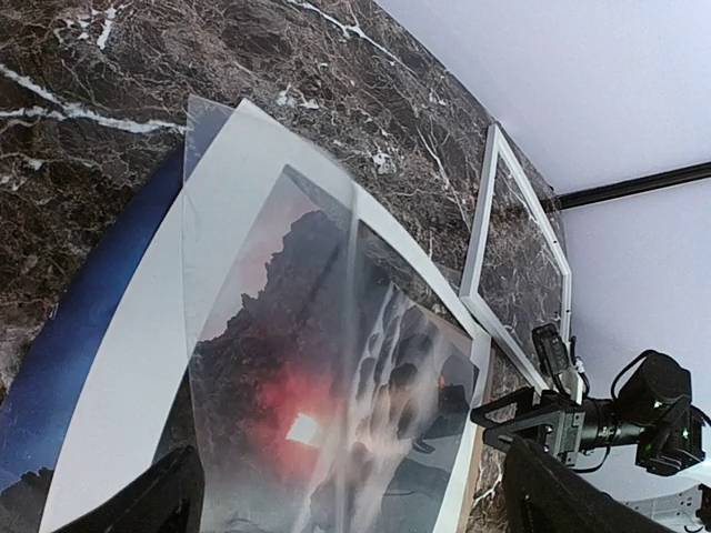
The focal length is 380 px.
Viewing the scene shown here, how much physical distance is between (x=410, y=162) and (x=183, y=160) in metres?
0.248

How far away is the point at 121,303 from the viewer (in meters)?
0.181

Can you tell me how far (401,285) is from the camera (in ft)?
1.139

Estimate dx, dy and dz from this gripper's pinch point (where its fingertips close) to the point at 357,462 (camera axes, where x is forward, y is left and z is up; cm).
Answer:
(18.5, -0.6, -10.1)

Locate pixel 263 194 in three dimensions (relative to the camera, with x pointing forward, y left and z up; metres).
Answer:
(0.256, 0.057, 0.050)

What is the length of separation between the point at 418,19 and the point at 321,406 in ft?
1.655

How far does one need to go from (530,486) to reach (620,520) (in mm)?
29

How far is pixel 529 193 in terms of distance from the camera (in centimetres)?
64.7

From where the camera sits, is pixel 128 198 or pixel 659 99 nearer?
pixel 128 198

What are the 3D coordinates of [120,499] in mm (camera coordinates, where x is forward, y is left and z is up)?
(61, 48, -49)

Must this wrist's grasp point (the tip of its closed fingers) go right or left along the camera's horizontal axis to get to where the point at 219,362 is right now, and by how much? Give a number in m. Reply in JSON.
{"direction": "left", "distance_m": 0.078}

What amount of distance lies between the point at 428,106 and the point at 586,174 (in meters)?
0.607

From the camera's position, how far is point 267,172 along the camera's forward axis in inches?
10.28

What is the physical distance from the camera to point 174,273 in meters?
0.206

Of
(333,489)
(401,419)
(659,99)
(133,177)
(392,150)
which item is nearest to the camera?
(133,177)

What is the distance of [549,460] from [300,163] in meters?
0.259

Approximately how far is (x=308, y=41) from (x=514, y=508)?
36.7cm

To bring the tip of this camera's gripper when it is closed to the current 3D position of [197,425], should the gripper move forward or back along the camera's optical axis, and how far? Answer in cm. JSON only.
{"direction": "forward", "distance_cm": 10.6}

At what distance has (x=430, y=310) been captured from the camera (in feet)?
1.231

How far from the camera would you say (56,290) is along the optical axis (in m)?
0.157

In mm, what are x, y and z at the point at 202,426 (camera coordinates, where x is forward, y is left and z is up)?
(200, 84, -94)

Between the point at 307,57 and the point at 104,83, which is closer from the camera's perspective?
the point at 104,83

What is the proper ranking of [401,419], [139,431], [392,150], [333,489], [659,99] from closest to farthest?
[139,431]
[333,489]
[401,419]
[392,150]
[659,99]

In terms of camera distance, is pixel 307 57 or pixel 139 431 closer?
pixel 139 431

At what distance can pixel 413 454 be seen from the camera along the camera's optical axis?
12.83 inches

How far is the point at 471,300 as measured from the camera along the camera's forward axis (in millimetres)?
413

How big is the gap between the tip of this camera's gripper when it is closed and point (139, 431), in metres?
0.146
